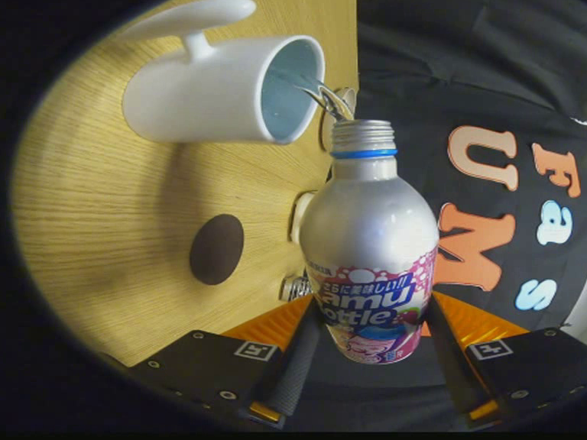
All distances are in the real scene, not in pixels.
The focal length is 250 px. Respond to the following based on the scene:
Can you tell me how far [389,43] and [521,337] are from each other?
34.74 inches

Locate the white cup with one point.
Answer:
(216,95)

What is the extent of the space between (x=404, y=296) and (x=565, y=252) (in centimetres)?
103.3

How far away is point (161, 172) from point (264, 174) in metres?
0.18

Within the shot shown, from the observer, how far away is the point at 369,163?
93 millimetres

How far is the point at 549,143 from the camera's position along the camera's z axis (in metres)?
0.51

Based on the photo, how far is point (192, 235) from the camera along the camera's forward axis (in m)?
0.23

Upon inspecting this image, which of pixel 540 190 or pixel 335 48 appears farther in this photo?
pixel 540 190

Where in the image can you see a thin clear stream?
[322, 95]

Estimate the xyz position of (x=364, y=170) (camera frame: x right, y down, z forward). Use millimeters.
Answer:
(28, -22, 94)

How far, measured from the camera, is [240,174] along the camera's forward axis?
28.4 centimetres

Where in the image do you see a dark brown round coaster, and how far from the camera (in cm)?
(216, 250), 27.8 cm

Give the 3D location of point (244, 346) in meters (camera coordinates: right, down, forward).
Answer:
(-0.023, 0.055, 0.085)

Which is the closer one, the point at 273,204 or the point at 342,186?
the point at 342,186

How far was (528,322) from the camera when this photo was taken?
0.57 metres

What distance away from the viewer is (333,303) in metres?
0.11

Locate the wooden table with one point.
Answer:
[100, 215]

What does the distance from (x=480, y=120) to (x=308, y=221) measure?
34.62 inches

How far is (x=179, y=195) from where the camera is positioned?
0.662 ft

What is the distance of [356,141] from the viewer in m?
0.09

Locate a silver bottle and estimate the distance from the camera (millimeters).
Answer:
[368, 229], 90 millimeters

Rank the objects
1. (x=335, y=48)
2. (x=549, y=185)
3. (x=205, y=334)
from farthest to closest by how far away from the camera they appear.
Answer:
1. (x=549, y=185)
2. (x=335, y=48)
3. (x=205, y=334)
